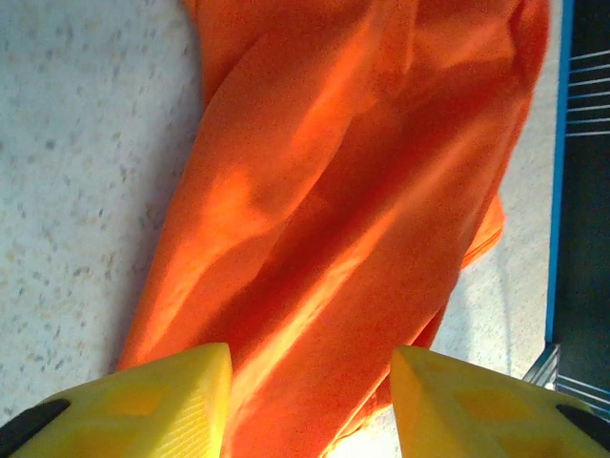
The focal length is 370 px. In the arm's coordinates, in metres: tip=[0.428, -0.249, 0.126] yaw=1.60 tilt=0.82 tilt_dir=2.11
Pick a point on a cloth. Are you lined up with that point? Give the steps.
Cloth: pixel (363, 121)
Spot straight below the gripper: (168, 291)
Offset right in the picture: about 0.126 m
Offset up in the picture: about 0.086 m
Picture right, in the arm's axes = (cos(yaw), sin(yaw)) = (cos(1.60), sin(1.60)) = (-0.029, 1.000)
Picture up, in the arm's axes = (-sin(yaw), cos(yaw)) = (-1.000, -0.029)
Move = offset right * picture right + offset up * picture up = 0.126 * (-0.029, 1.000) + 0.086 * (-1.000, -0.029) = (-0.090, 0.124) m
New position = tip + move = (0.428, -0.249) + (-0.090, 0.124) = (0.338, -0.125) m
Length of the move = sqrt((-0.090)^2 + 0.124^2) = 0.153 m
Lined up (within 0.02 m)? 0.153 >= 0.02, so no
